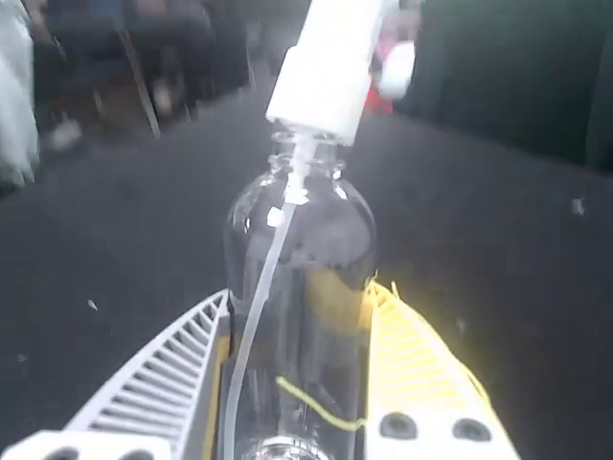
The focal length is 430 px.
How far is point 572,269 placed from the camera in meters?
0.267

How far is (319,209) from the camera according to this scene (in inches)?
3.93

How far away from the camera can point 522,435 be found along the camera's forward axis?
7.30 inches

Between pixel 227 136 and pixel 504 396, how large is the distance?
1.087 ft

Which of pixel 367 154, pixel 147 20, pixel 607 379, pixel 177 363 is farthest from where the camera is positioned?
pixel 147 20

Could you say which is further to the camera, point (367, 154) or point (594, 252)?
point (367, 154)

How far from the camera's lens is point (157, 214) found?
327 mm

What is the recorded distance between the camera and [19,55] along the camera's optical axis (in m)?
1.326

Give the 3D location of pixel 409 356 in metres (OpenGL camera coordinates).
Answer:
(0.025, -0.029, -0.096)

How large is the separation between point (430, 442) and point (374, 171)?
31.0 cm

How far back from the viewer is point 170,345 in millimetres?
97

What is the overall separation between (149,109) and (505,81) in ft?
5.218

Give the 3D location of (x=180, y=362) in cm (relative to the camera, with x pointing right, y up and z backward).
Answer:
(-2.5, -2.9, -9.3)

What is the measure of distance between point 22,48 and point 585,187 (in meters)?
1.537

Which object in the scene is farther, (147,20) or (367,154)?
(147,20)

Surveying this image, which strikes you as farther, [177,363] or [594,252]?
[594,252]

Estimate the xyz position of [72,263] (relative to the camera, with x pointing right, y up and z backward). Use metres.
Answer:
(-0.146, -0.025, -0.286)

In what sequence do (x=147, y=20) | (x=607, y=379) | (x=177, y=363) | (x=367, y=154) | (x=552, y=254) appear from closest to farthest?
(x=177, y=363) < (x=607, y=379) < (x=552, y=254) < (x=367, y=154) < (x=147, y=20)

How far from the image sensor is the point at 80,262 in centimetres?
28.7

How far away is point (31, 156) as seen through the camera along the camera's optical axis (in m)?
1.406

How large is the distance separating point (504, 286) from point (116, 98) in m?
1.908

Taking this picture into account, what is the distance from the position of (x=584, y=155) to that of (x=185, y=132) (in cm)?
45.4

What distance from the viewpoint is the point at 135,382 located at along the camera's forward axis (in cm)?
8.6
